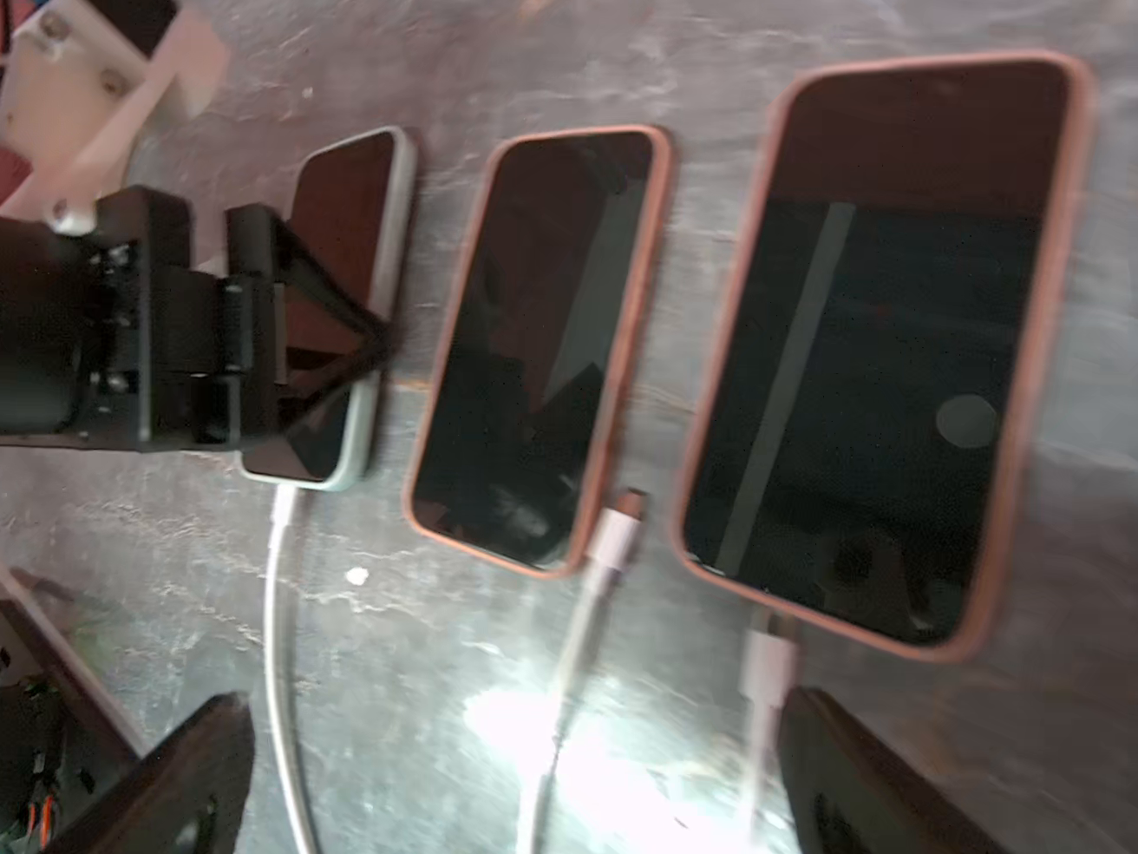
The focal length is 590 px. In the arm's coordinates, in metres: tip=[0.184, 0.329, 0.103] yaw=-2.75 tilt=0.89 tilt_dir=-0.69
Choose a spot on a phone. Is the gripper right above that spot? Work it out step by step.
Phone: pixel (554, 270)
Where the gripper would land: (669, 668)
Error right in the picture ≈ -0.031 m
Error up in the picture ≈ 0.126 m
Picture right, in the arm's axes = (cos(yaw), sin(yaw)) = (cos(-2.75), sin(-2.75)) = (-0.924, -0.382)
Picture up, in the arm's axes = (-sin(yaw), cos(yaw)) = (0.382, -0.924)
Move = error right × picture right + error up × picture up = -0.031 × (-0.924, -0.382) + 0.126 × (0.382, -0.924) = (0.077, -0.105) m
Target = tip + move = (0.184, 0.329) + (0.077, -0.105) = (0.261, 0.224) m
Length of the move = √(0.077² + (-0.105)²) = 0.130 m
Lined up (within 0.02 m)? 0.130 ≥ 0.02, so no
